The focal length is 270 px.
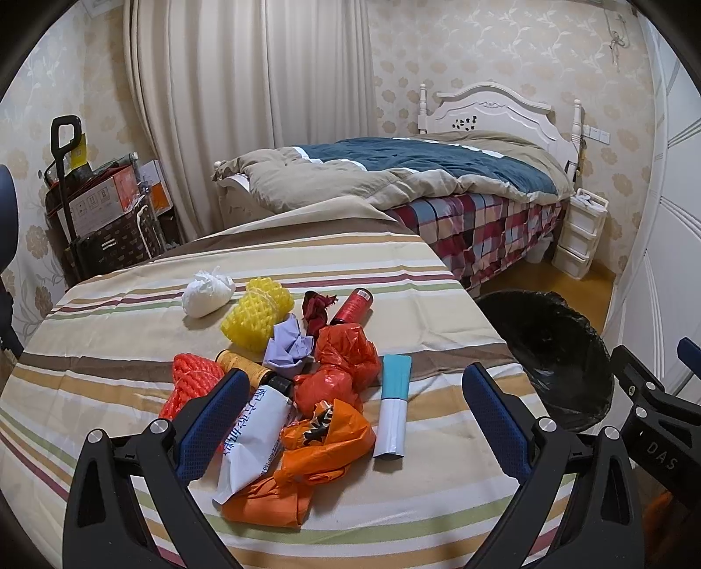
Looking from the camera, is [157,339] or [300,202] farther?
[300,202]

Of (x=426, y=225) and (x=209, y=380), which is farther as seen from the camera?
(x=426, y=225)

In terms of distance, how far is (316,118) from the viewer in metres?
1.886

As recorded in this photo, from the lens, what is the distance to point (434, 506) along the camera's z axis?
0.121 metres

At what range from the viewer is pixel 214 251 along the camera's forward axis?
40.3 cm

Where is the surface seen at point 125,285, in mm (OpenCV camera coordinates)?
(-391, -16, 342)

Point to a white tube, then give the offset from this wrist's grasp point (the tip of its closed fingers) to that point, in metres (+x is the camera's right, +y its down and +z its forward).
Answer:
[254,437], offset (-0.061, 0.056, 0.013)

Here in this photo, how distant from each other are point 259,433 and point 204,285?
17.6 centimetres

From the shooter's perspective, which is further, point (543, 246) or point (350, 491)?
point (543, 246)

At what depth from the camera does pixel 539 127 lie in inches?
52.93

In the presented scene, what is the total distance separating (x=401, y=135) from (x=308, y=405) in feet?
9.384

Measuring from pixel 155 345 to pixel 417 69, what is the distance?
2957 millimetres

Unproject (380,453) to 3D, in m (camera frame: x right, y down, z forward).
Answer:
(0.017, 0.098, 0.144)

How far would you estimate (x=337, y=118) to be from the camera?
1.990 m

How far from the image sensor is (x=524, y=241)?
1057mm

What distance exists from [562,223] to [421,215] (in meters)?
1.484

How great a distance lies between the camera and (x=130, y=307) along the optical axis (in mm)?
296

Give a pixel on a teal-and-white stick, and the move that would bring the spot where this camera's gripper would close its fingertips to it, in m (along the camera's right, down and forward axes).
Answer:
(393,407), offset (0.028, 0.043, 0.042)

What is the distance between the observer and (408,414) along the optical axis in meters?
0.178

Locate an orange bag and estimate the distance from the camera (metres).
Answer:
(324, 442), 0.136 metres
